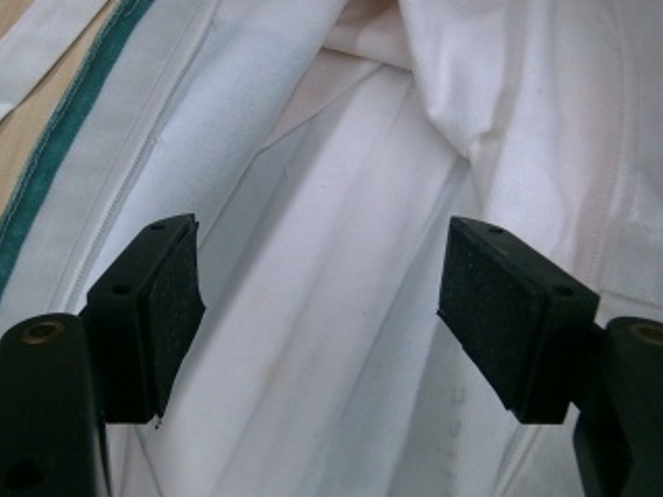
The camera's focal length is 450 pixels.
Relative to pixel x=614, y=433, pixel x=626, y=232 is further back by 80 mm.
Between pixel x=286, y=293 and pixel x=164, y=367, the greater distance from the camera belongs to pixel x=286, y=293.
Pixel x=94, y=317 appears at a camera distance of 71 mm.
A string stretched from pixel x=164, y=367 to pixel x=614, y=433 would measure 74 mm.
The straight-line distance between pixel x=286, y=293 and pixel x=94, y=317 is 129 mm.
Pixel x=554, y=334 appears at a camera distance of 78 mm.
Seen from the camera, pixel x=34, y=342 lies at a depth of 65 mm.
